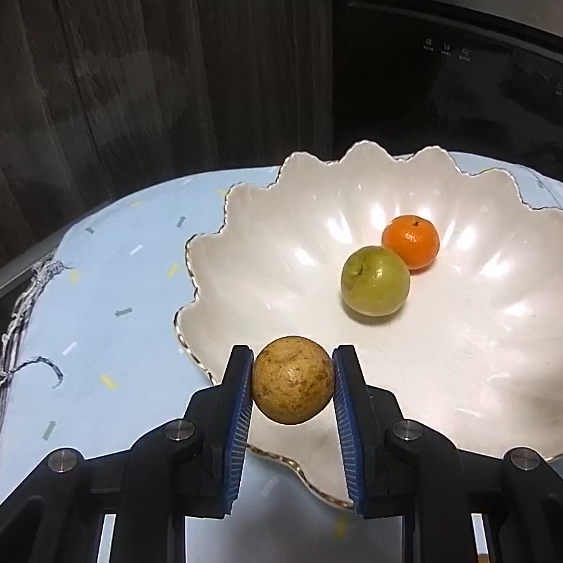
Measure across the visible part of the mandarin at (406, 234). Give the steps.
Actual size ≈ 4.6 cm
Opposite edges: (391, 220), (434, 260)
Apparent size = √((434 − 391)² + (260 − 220)²) = 59 px
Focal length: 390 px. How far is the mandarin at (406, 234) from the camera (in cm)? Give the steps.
Distance from the camera = focal length × actual size ÷ apparent size = 390 × 4.6 ÷ 59 = 30.4 cm
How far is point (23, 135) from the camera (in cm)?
35.1
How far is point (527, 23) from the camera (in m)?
0.335
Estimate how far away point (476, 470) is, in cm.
6.5
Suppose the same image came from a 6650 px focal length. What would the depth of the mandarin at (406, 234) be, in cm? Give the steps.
Distance from the camera = focal length × actual size ÷ apparent size = 6650 × 4.6 ÷ 59 = 518.5 cm
